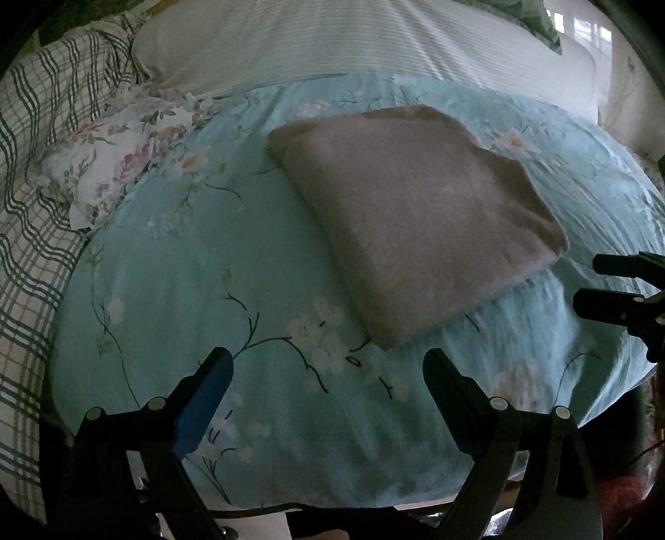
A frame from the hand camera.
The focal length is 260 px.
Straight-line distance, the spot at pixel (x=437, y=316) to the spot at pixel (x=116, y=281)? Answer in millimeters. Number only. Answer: 354
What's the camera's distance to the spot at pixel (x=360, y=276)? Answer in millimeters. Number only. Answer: 172
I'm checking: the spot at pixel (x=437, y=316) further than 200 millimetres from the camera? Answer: No
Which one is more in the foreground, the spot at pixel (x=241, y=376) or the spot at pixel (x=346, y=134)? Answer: spot at pixel (x=241, y=376)
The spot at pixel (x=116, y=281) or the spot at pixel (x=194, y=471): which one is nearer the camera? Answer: spot at pixel (x=194, y=471)
